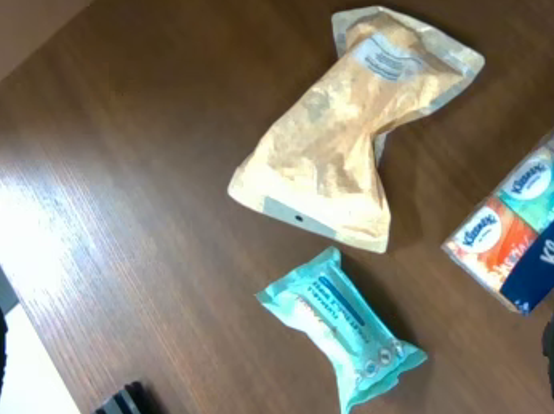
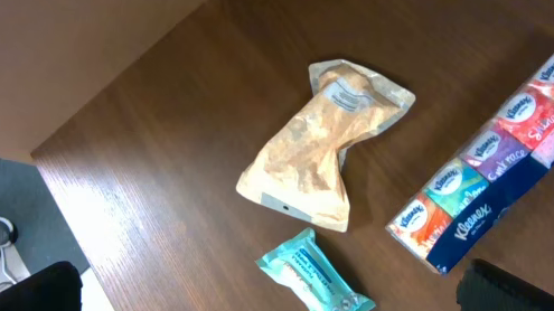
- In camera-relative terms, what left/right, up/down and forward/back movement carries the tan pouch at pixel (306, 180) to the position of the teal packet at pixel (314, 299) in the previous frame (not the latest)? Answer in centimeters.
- 0.6 cm to the right, then 9.1 cm down, then 3.9 cm back
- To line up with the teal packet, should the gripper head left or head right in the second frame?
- right
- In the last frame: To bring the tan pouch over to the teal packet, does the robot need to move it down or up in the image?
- down
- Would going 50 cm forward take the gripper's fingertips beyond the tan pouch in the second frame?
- yes
